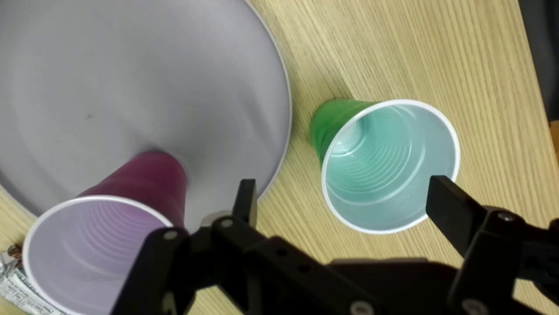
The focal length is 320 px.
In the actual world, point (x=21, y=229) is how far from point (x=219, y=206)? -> About 18.8 centimetres.
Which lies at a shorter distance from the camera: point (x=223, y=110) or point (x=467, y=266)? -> Point (x=467, y=266).
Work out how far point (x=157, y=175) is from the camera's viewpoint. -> About 23.7 centimetres.
